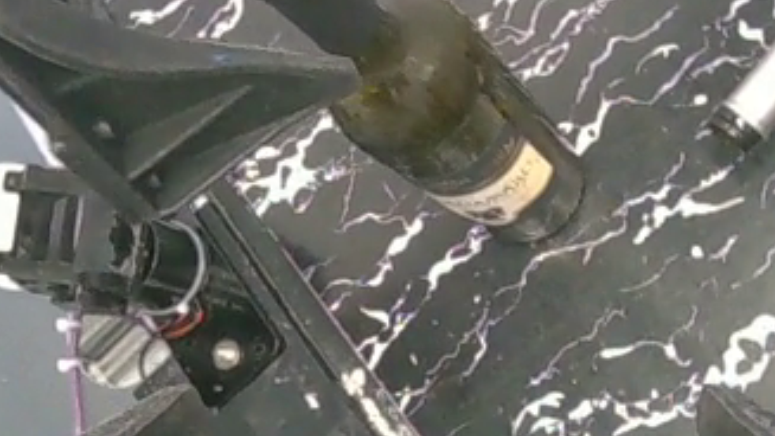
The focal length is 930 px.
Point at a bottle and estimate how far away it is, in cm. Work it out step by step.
Pixel: (437, 110)
Opposite edges: (345, 134), (464, 15)
Size in pixels = sqrt((464 - 345)**2 + (134 - 15)**2) = 168 px
Real size ~ 7.0 cm
Distance = focal length * real size / size in pixels = 930 * 7.0 / 168 = 38.8 cm
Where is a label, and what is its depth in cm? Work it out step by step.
Pixel: (498, 202)
Opposite edges: (462, 215), (549, 163)
Size in pixels = sqrt((549 - 462)**2 + (215 - 163)**2) = 101 px
Real size ~ 5.2 cm
Distance = focal length * real size / size in pixels = 930 * 5.2 / 101 = 47.9 cm
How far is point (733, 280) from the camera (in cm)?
51.7
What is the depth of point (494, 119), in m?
0.410
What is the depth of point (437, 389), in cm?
56.8
